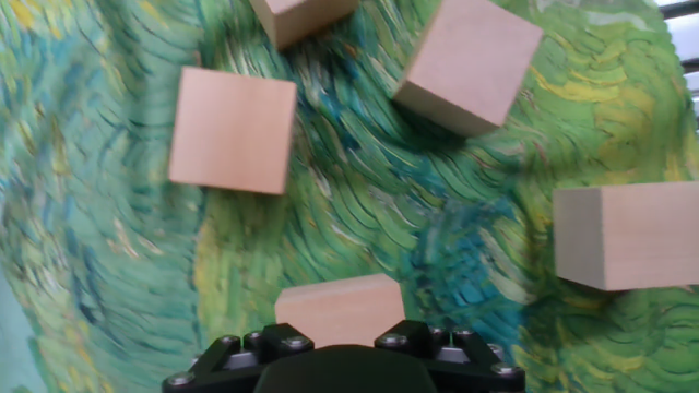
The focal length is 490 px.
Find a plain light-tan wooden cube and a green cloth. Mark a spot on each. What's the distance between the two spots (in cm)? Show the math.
Plain light-tan wooden cube: at (478, 43), depth ~ 26.6 cm
Green cloth: at (151, 263), depth ~ 30.7 cm
Offset across the image ~ 22.9 cm
Depth offset = 30.7 - 26.6 = 4.1 cm
Distance = sqrt(offset across the image**2 + depth offset**2) = sqrt(22.9**2 + 4.1**2) = 23.3 cm
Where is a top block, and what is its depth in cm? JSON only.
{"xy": [292, 18], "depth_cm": 27.0}
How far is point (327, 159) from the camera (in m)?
0.312
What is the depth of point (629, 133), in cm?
32.1
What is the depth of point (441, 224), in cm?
31.7
